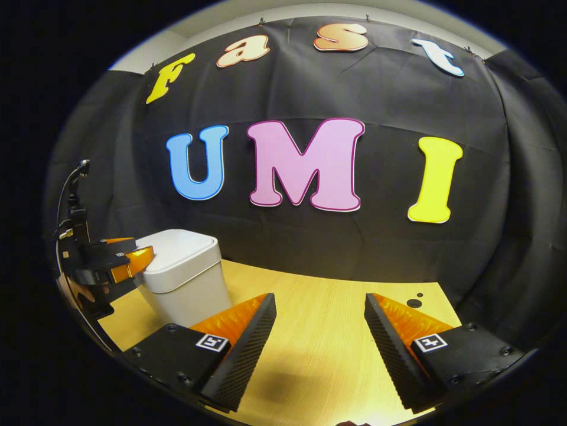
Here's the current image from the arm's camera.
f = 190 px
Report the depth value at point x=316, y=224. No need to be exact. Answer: 57 centimeters
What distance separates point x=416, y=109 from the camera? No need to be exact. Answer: 35 centimeters
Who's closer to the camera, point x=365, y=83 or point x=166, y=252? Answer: Point x=166, y=252
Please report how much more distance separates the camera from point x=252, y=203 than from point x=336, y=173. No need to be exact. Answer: 12 centimeters
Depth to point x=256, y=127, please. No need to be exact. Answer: 51 centimeters
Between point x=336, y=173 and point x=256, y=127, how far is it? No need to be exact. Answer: 29 centimeters
